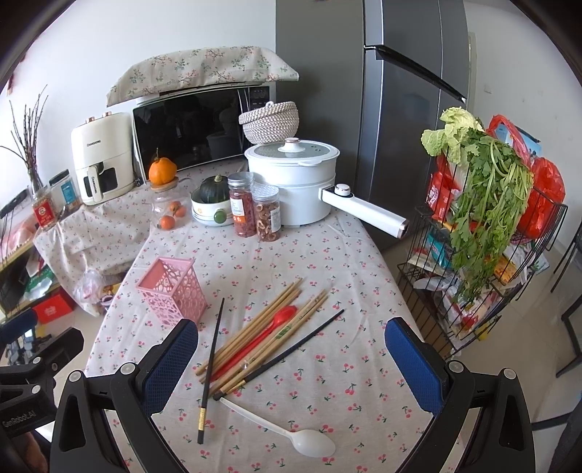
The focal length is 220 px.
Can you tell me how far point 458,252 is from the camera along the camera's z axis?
0.280 metres

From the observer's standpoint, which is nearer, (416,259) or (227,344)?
(227,344)

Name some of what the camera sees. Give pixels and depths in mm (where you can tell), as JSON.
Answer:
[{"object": "pink perforated utensil holder", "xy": [174, 287]}, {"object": "red spoon", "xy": [269, 329], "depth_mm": 338}, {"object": "white plastic spoon", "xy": [294, 436], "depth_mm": 202}]

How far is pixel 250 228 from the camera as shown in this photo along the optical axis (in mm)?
524

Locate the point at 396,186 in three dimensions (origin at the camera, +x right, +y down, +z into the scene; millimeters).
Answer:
(380, -255, 733)

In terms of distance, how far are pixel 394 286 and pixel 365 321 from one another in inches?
4.23

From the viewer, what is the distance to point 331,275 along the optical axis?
0.436 meters

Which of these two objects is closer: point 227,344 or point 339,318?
point 227,344

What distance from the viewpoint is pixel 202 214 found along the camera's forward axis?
53.3cm

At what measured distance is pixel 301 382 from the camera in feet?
0.892

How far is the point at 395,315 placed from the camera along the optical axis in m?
0.347

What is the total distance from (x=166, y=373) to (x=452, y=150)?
44.9 centimetres

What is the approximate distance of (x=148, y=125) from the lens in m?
0.466

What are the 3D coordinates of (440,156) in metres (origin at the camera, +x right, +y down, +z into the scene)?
(0.308, -0.207, 0.360)

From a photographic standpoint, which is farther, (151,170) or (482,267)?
(151,170)

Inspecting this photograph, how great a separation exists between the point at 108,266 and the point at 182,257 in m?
0.404

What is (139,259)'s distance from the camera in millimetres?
461

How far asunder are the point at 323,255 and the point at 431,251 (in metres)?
0.258
